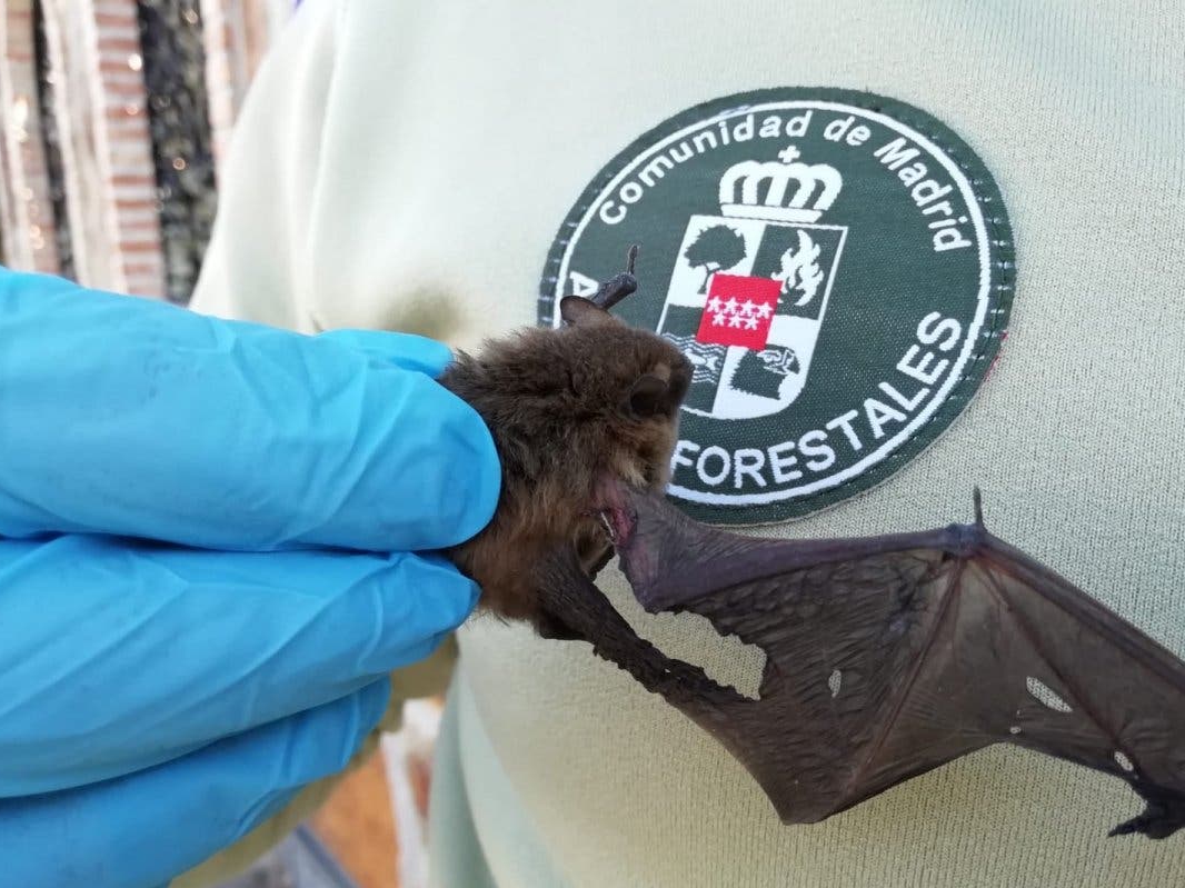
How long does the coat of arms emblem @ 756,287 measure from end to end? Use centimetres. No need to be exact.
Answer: 4
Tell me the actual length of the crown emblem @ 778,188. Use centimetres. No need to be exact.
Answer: 2
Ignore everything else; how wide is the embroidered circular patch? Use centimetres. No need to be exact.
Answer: 6
